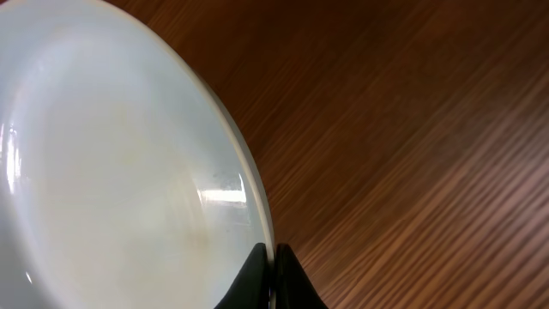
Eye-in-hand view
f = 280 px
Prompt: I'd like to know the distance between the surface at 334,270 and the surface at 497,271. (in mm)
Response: It's about 102 millimeters.

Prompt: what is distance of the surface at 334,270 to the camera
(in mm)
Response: 195 millimeters or so.

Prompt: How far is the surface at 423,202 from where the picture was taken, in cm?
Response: 18.6 centimeters, roughly.

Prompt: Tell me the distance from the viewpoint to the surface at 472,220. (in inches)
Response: Somewhere near 7.1 inches.

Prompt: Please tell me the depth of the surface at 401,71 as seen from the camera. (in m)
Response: I'd estimate 0.191 meters.

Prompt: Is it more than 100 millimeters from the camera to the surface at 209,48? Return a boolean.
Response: true

